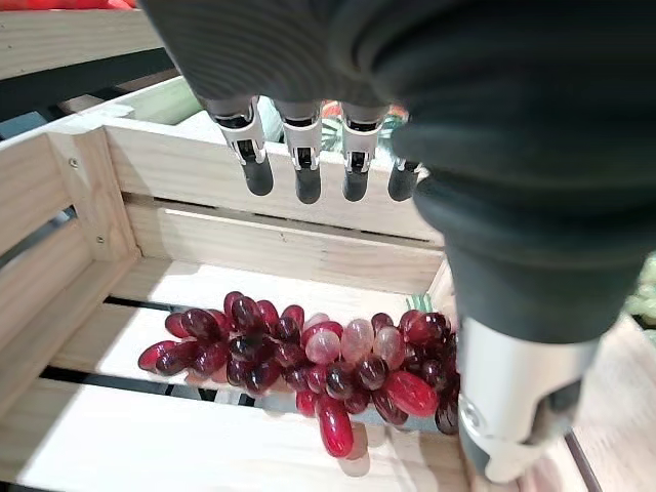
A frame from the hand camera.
Operator: Judging from the image, how far is the spot at pixel (390, 19) from the spot at pixel (249, 157)?
[A] 12 centimeters
[B] 24 centimeters
Robot: [A] 12 centimeters
Operator: Camera-to-spot at pixel (390, 19) range?
[A] 5 centimeters
[B] 7 centimeters
Robot: [A] 5 centimeters
Operator: Would you say the spot at pixel (499, 316) or the spot at pixel (249, 157) is farther from the camera?
[A] the spot at pixel (499, 316)
[B] the spot at pixel (249, 157)
Robot: [B] the spot at pixel (249, 157)
Operator: Would the spot at pixel (68, 260) be farther from the viewpoint than the spot at pixel (377, 333)?
[A] No
[B] Yes
Robot: [B] Yes
Operator: Of the spot at pixel (234, 70) and the spot at pixel (596, 410), which sits deeper in the scene?
[A] the spot at pixel (234, 70)
[B] the spot at pixel (596, 410)
Robot: [B] the spot at pixel (596, 410)
Operator: What's the 3D distance the spot at pixel (596, 410) to the spot at pixel (377, 333)?
[A] 4 centimeters
[B] 13 centimeters
[C] 7 centimeters
Robot: [B] 13 centimeters
